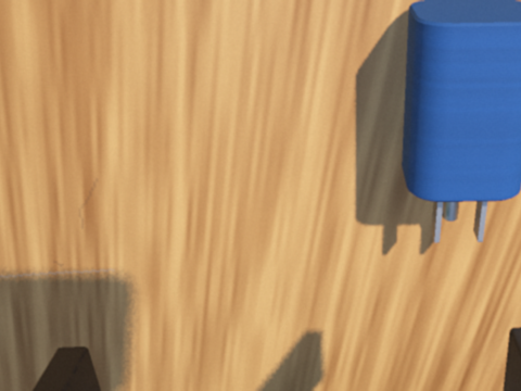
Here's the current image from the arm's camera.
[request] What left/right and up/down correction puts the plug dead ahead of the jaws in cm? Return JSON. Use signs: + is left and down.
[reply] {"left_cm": -4.0, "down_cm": -4.4}
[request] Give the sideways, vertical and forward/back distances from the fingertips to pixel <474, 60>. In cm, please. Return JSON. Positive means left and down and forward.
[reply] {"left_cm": -4.1, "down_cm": -5.4, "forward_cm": 4.8}
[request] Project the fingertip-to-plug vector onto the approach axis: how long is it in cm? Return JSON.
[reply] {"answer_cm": 4.8}
